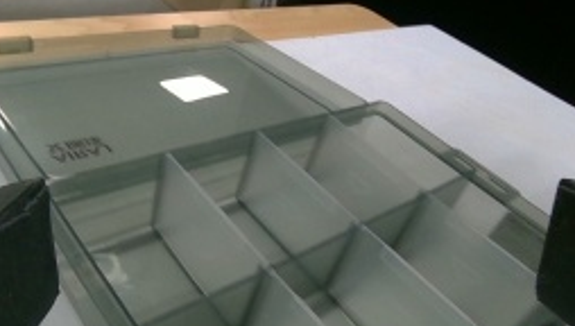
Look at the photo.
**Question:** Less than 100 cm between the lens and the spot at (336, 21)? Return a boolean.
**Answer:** true

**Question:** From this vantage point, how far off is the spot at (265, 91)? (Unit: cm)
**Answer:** 34.4 cm

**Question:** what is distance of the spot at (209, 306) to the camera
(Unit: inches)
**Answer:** 5.8 in

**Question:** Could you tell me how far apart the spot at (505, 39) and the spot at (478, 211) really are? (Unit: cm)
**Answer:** 95.6 cm

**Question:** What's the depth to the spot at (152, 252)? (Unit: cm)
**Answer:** 20.2 cm

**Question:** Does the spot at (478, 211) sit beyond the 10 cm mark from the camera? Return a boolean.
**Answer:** true

